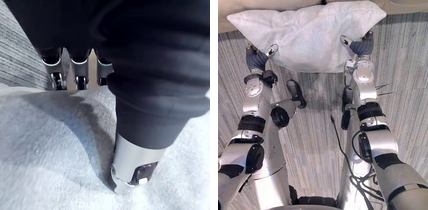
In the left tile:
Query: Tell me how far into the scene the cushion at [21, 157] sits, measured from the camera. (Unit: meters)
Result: Looks like 0.101 m.
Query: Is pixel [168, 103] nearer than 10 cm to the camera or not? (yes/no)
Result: Yes
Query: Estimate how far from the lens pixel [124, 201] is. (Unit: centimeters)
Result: That's 8.5 cm.
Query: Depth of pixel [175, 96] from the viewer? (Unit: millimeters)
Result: It's roughly 61 mm from the lens.
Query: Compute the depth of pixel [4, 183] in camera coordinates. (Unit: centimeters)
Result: It's roughly 9.3 cm from the lens.
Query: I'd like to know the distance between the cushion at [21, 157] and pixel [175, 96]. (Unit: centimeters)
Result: About 11.3 cm apart.
